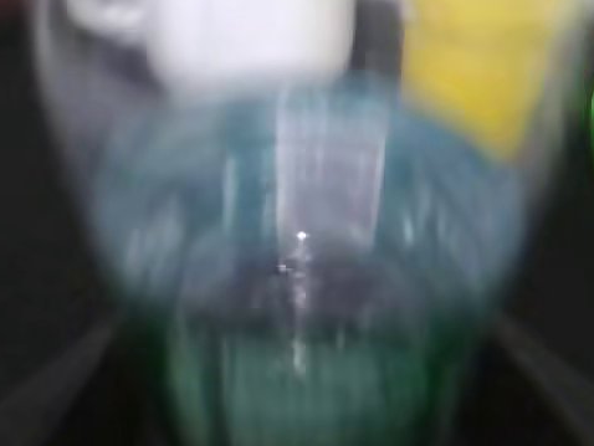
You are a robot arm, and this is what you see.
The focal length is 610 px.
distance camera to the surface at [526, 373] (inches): 3.5
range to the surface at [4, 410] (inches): 3.2
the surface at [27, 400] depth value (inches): 3.3
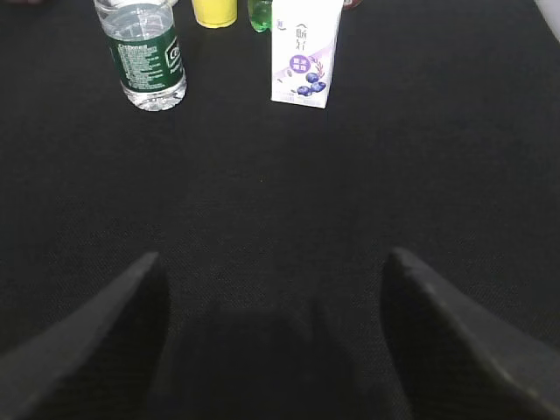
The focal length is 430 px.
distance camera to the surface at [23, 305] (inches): 10.4
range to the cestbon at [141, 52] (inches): 12.8
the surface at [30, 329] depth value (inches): 10.0
